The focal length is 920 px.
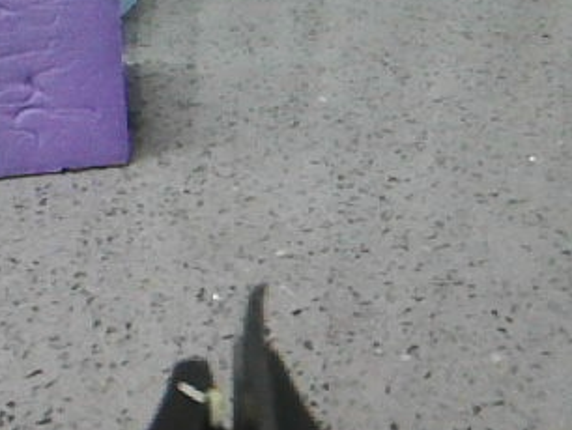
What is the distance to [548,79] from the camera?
32.8 cm

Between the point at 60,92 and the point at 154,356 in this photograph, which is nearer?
the point at 154,356

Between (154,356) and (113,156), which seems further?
(113,156)

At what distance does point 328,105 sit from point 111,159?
7.9cm

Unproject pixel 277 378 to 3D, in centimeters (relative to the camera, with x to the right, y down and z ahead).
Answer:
(-0.1, 1.9, 10.6)

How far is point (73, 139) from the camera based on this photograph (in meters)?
0.261

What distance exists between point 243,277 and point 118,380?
0.045 m

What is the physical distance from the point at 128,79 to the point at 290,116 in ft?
0.201

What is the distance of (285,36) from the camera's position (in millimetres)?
351

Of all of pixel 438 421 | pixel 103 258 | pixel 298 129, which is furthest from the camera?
pixel 298 129

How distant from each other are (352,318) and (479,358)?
0.030 meters

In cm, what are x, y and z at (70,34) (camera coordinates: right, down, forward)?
(-5.8, -4.9, 24.4)

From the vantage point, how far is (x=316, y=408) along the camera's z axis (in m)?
0.196

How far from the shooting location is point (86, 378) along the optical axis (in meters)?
0.200

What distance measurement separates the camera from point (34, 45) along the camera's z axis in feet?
0.796

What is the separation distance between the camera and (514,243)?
24.7 centimetres

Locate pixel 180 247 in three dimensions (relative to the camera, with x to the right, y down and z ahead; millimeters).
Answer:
(-28, 9, 239)

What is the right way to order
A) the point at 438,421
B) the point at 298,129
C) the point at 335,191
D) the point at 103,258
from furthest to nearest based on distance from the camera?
the point at 298,129, the point at 335,191, the point at 103,258, the point at 438,421

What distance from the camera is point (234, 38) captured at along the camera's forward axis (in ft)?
1.141

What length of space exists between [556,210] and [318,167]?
67 mm

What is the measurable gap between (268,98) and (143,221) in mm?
81

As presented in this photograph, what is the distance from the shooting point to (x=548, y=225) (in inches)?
10.05
